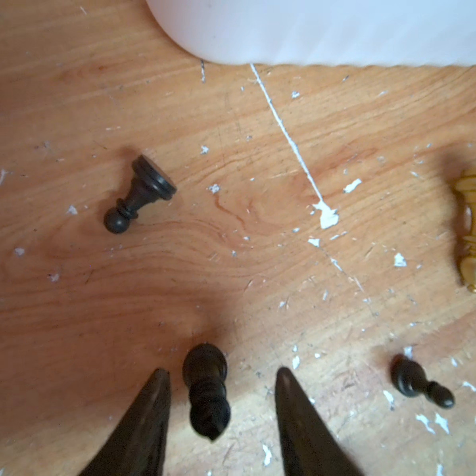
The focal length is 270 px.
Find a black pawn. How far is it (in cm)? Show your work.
Location: (151, 184)
Endpoints: (105, 226), (161, 170)
Size in the image = √((161 − 105)² + (226 − 170)²) = 79 px
Real size ≈ 3.3 cm
Distance = focal length × real size ÷ size in the image = 270 × 3.3 ÷ 79 = 11.3 cm
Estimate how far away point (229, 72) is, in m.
0.133
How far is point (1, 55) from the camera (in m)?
0.121
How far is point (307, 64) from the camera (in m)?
0.132
